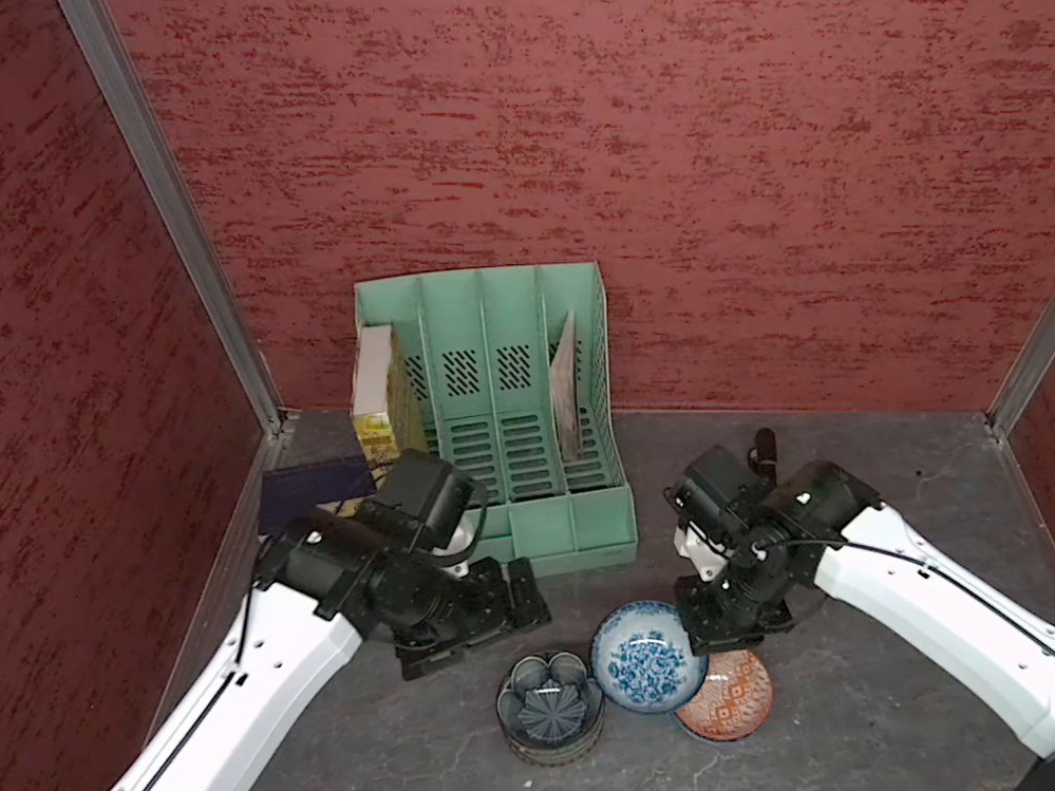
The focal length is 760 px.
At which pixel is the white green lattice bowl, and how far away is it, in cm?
(560, 758), 80.9 cm
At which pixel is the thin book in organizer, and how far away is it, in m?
(569, 399), 1.125 m
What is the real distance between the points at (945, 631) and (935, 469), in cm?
74.6
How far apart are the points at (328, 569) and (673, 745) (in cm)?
54.9
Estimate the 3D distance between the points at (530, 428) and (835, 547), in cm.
75.8
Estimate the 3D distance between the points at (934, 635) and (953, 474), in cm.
74.2
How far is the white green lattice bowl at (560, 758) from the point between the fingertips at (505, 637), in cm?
17.0
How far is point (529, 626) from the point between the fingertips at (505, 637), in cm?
10.5
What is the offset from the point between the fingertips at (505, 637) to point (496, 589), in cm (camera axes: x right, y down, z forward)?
0.5, -5.8, -9.0
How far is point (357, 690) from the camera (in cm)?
93.6
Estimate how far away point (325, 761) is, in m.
0.882
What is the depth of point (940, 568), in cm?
50.7
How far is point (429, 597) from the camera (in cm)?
58.2
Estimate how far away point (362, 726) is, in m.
0.909
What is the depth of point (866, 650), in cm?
97.5
